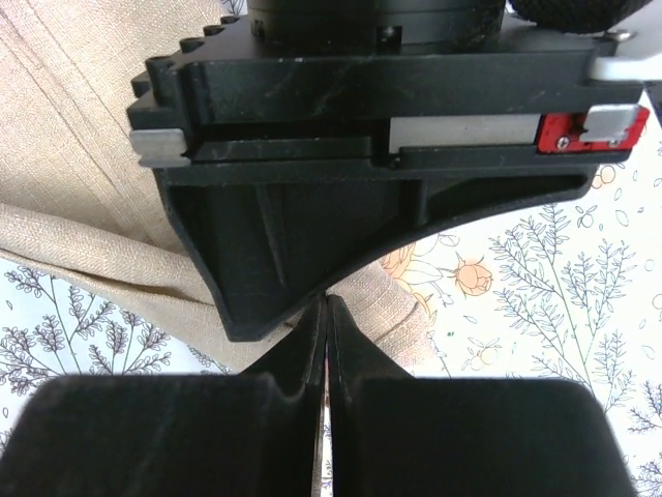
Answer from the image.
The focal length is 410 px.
[request] How much distance separates the camera from the surface at <514, 265>?
[reply] 20.7 cm
[request] delta depth the surface at <63, 360> vs the surface at <308, 246>?
[reply] 8.6 cm
[request] Between the surface at <51, 255> and the surface at <162, 103>, which is nearer the lens?
[reply] the surface at <162, 103>
[request] Of the two, the surface at <114, 67> and the surface at <486, 257>, which is closest to the camera?
[reply] the surface at <114, 67>
